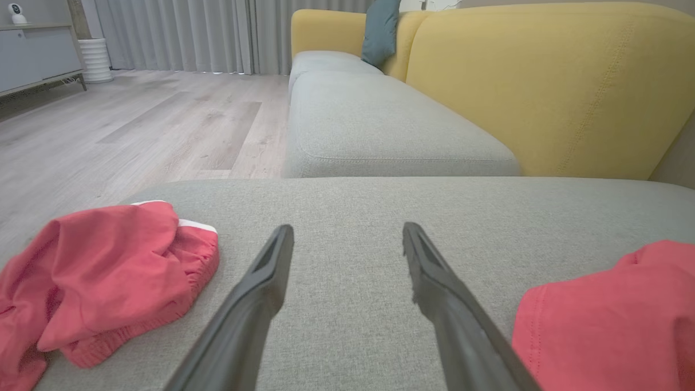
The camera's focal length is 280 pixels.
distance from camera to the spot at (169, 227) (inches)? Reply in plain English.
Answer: The camera is separated from the spot at (169, 227) by 8.9 in.
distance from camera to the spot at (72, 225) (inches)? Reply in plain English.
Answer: The camera is separated from the spot at (72, 225) by 6.5 in.
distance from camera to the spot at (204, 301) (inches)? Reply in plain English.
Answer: The camera is separated from the spot at (204, 301) by 8.7 in.
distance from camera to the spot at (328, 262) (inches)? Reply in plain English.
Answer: The camera is separated from the spot at (328, 262) by 10.3 in.
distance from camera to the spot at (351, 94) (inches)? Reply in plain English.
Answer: The camera is separated from the spot at (351, 94) by 37.9 in.
